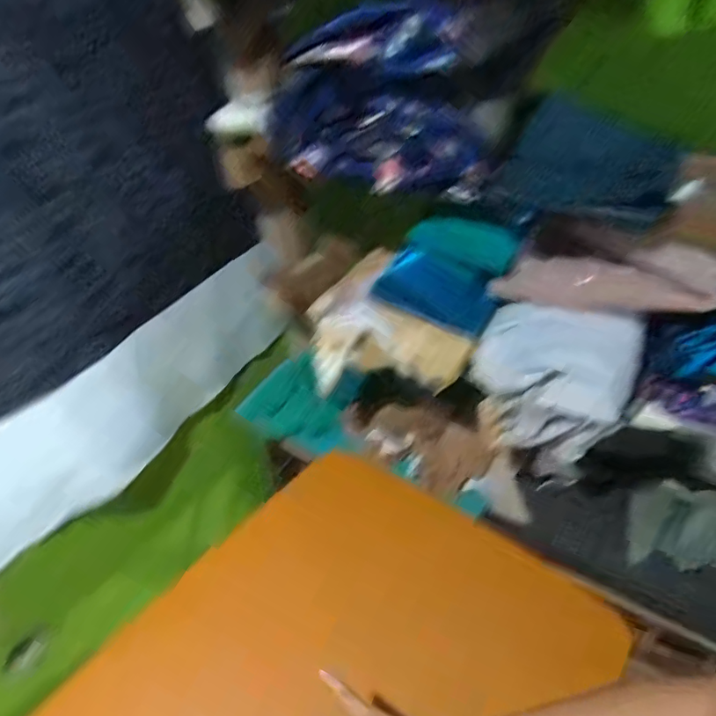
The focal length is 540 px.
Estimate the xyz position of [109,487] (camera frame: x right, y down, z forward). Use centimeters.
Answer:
(-49.7, 25.9, 108.3)

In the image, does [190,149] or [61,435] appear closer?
[190,149]

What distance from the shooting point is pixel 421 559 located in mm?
775

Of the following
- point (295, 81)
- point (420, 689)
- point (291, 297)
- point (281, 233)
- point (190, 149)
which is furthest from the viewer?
point (291, 297)

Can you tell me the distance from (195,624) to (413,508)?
34.1 centimetres

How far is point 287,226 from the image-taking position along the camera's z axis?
95.2cm

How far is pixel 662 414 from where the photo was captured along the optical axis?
2.043ft

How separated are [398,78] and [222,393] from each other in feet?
2.513

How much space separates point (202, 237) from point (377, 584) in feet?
2.042

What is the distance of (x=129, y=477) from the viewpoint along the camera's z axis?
1119 millimetres

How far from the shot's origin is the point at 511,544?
0.754m

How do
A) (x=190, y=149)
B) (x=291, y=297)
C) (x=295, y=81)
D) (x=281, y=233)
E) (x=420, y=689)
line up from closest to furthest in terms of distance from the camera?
(x=295, y=81) < (x=420, y=689) < (x=190, y=149) < (x=281, y=233) < (x=291, y=297)

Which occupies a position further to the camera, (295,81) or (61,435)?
(61,435)

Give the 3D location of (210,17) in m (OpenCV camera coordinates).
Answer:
(-0.196, -0.453, 0.720)

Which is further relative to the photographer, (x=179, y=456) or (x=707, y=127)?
(x=179, y=456)

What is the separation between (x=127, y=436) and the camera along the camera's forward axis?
1.116m

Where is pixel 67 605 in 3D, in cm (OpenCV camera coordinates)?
(-55.9, 47.6, 104.1)

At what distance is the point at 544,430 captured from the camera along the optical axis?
67.1 centimetres

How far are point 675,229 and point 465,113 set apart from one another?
0.283 meters

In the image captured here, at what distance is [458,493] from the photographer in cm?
88.3

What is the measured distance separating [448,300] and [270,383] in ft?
1.617

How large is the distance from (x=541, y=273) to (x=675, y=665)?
527 mm

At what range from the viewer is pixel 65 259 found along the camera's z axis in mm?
806
